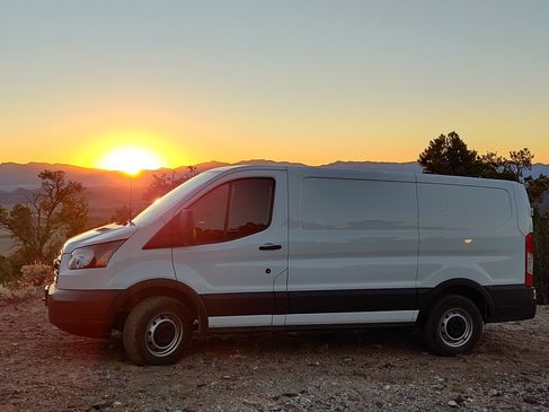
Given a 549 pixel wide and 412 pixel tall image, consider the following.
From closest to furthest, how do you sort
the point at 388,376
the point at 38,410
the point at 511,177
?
the point at 38,410
the point at 388,376
the point at 511,177

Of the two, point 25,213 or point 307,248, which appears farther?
point 25,213

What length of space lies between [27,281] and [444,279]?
30.8ft

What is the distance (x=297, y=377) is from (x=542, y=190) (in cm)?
3879

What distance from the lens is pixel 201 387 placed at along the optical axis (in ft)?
19.3

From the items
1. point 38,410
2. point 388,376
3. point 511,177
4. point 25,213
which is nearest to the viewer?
point 38,410

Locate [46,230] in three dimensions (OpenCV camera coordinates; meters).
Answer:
(-17.23, 1.88, 48.89)

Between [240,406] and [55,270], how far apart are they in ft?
9.13

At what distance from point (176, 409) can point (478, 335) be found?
3837 millimetres

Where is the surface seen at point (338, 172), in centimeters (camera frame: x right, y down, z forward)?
(73, -38, 705)

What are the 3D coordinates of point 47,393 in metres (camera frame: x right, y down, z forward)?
(-1.98, 1.64, 5.65)

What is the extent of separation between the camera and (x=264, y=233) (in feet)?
21.9

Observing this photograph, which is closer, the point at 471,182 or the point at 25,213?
the point at 471,182

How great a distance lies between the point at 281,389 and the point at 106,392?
1567 mm

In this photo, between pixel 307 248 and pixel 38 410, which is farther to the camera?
pixel 307 248

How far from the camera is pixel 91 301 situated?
6.42 m

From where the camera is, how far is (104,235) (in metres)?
6.55

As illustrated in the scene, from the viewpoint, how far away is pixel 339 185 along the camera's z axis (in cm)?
694

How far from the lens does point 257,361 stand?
6877 millimetres

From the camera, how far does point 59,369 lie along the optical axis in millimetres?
6480

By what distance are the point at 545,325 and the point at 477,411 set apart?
16.6ft

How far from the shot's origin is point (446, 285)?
7168 millimetres

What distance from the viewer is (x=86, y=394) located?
5633mm
